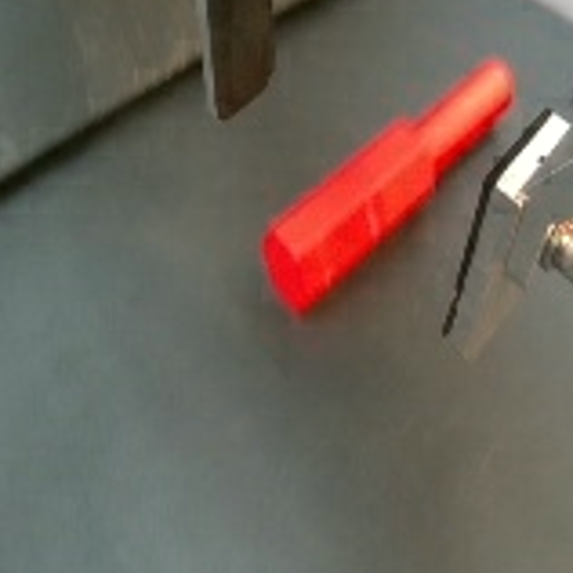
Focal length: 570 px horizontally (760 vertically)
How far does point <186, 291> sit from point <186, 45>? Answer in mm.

I get 87 millimetres.

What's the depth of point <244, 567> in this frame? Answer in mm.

Looks like 136 millimetres.

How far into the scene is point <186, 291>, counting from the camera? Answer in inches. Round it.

About 7 inches from the camera.

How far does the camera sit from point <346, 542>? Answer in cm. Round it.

Roughly 14 centimetres from the viewpoint.

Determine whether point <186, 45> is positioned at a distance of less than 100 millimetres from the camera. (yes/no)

no

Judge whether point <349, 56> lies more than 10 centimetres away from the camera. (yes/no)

yes

